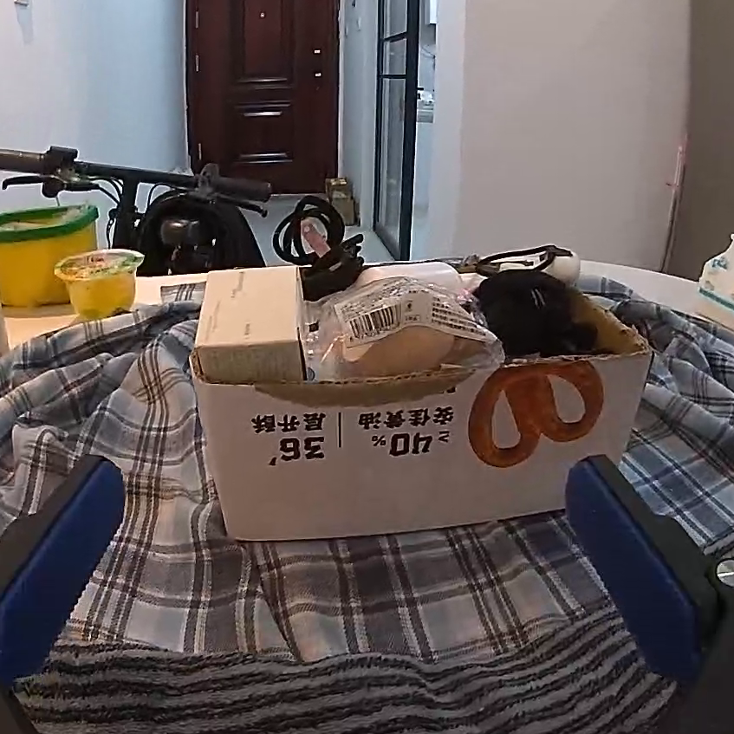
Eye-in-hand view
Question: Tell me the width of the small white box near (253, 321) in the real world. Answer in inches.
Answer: 1.7 inches

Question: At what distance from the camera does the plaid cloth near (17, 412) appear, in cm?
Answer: 29.0 centimeters

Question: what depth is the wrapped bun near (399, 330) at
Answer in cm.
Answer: 22.0 centimeters

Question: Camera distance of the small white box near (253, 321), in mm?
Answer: 214 millimeters

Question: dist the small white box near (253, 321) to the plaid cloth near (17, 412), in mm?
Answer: 199 millimeters

